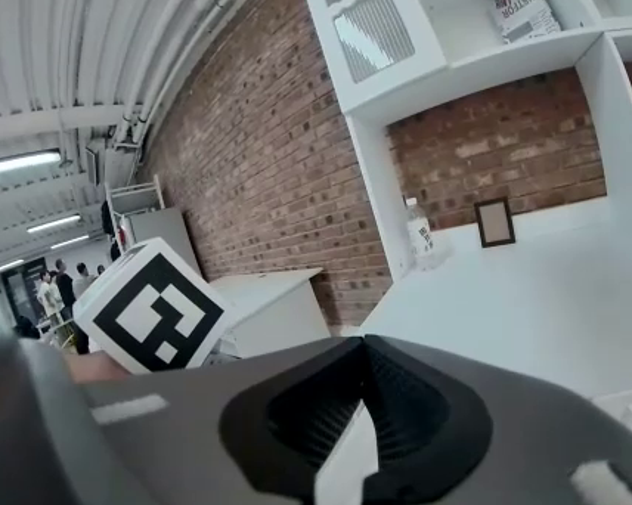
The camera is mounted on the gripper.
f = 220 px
**how much further is the spot at <312, 203> than the spot at <415, 276> from the cam
A rough figure will do.**
19 in

**By how much does the camera's distance to the spot at <288, 238> exceed its distance to the spot at <287, 316>? A rough figure will do.**
12 in

**Which is nearest the camera out of the spot at <358, 319> and the spot at <492, 154>?**
The spot at <492, 154>

**Report the depth value at the spot at <502, 84>. A rough figure will do.**
17 in

